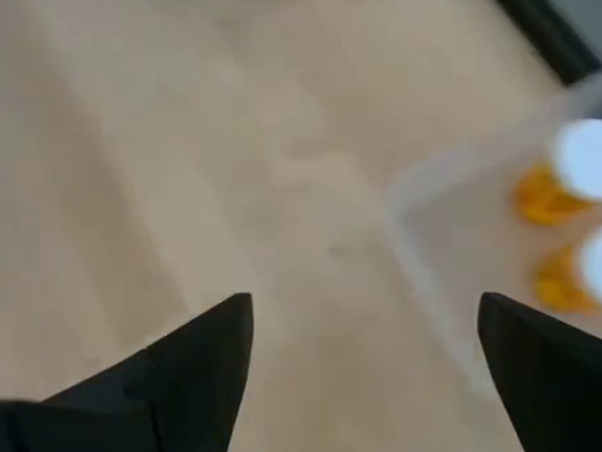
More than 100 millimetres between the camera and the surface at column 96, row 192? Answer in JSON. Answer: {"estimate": true}
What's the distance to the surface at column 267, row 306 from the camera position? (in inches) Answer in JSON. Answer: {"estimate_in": 10.9}
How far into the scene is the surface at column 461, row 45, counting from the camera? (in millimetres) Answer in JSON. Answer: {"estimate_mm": 316}
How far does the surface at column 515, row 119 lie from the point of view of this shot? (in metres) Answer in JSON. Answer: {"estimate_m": 0.300}
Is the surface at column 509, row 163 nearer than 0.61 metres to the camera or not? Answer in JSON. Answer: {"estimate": true}
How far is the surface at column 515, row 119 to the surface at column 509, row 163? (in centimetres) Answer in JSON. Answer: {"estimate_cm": 3.3}
